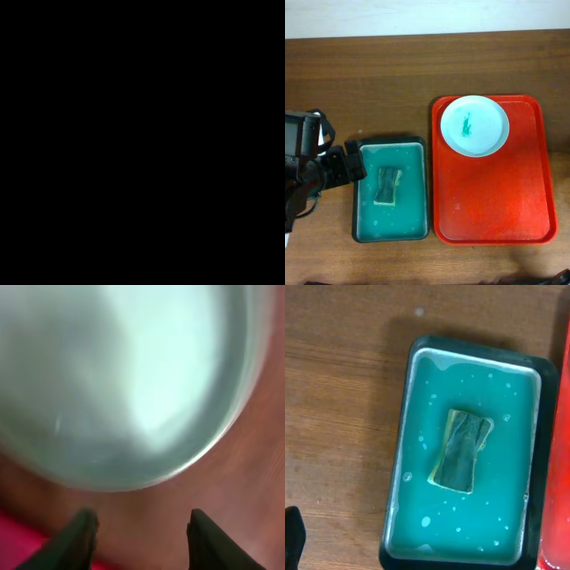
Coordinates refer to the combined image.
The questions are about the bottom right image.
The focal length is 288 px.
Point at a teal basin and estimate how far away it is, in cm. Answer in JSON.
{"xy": [545, 438], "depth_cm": 37.0}
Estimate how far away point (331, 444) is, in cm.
33.5
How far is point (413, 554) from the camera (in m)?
0.341
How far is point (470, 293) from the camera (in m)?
0.382
